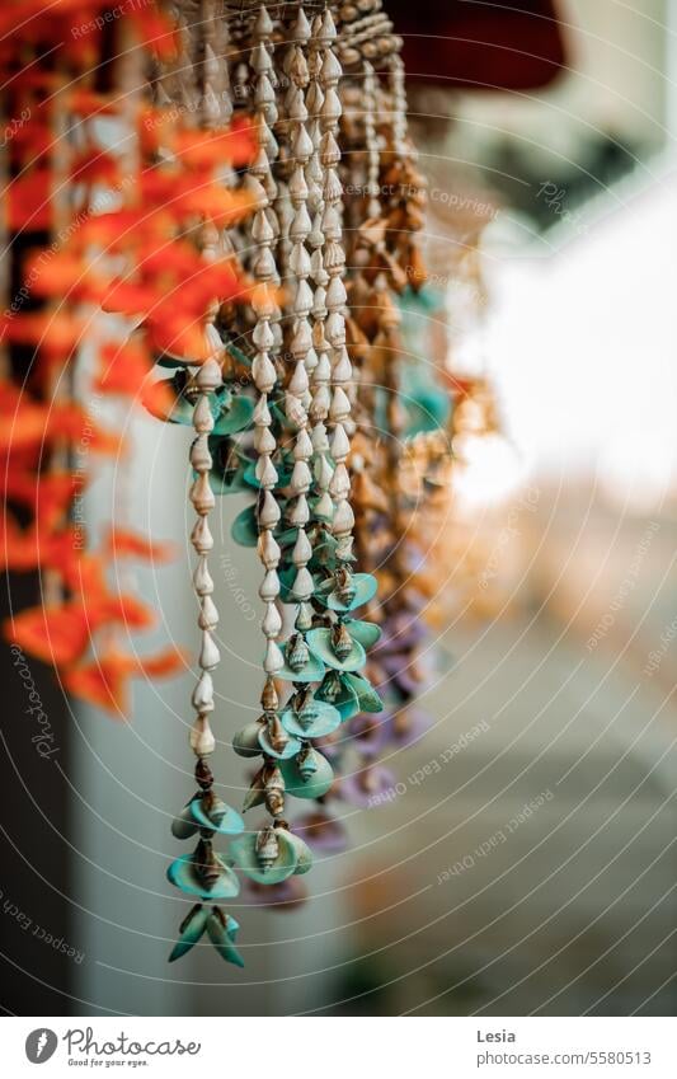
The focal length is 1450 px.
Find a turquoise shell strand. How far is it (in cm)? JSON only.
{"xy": [203, 744], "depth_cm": 45.5}
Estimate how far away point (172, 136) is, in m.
0.542
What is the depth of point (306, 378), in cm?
46.3
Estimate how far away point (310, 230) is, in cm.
46.6
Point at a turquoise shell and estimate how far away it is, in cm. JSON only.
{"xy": [198, 886], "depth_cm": 46.1}
